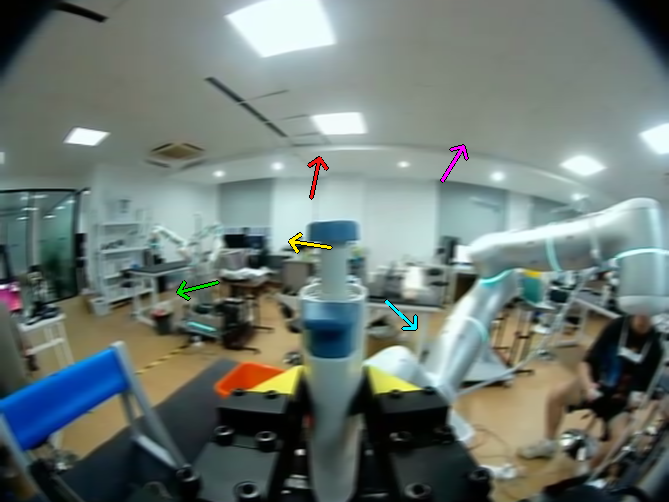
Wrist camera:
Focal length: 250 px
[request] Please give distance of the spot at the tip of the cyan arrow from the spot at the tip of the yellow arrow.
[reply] About 3.41 m, straight-line.
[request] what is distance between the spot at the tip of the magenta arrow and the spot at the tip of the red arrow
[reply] Straight line: 2.36 m.
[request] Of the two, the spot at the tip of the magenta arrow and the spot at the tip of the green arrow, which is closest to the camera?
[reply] The spot at the tip of the magenta arrow is nearer the lens.
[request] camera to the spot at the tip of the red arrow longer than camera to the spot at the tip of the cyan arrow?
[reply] yes
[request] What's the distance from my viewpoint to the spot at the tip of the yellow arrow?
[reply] The spot at the tip of the yellow arrow sits about 5.51 m away.
